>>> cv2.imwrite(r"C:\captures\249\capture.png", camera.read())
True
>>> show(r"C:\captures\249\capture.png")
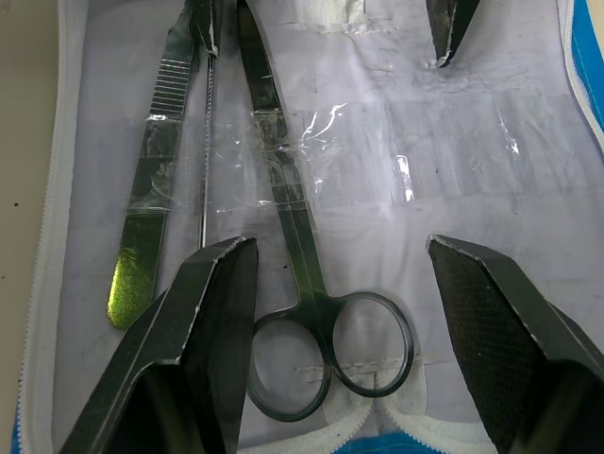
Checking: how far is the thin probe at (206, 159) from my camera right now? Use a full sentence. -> The depth of the thin probe at (206, 159) is 0.114 meters.
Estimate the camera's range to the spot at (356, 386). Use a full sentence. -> The distance from the camera to the spot at (356, 386) is 0.100 meters.
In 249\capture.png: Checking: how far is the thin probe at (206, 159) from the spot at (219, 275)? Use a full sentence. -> The straight-line distance between the thin probe at (206, 159) and the spot at (219, 275) is 0.050 meters.
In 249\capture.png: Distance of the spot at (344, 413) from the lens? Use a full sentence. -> The estimated depth of the spot at (344, 413) from the camera is 0.099 meters.
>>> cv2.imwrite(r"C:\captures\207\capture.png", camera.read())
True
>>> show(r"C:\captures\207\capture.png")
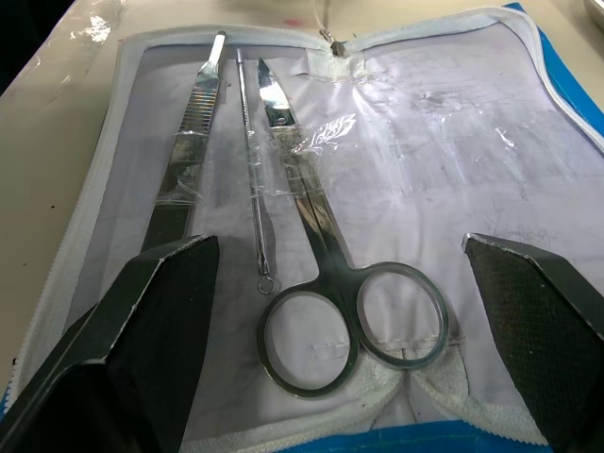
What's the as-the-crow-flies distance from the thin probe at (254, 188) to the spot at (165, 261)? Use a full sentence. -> Going straight from the thin probe at (254, 188) to the spot at (165, 261) covers 0.055 meters.
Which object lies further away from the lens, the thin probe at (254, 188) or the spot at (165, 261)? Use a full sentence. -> As for the thin probe at (254, 188) and the spot at (165, 261), the farther away is the thin probe at (254, 188).
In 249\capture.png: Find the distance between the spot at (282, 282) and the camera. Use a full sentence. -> The spot at (282, 282) has a depth from the camera of 0.107 meters.
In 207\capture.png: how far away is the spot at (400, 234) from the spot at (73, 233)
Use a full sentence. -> A string stretched from the spot at (73, 233) to the spot at (400, 234) would measure 0.097 meters.
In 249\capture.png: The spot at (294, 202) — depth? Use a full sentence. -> The depth at the spot at (294, 202) is 0.112 meters.
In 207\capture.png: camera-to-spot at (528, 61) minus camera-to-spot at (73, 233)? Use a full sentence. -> Relative to the spot at (73, 233), the spot at (528, 61) is further back by 0.054 meters.
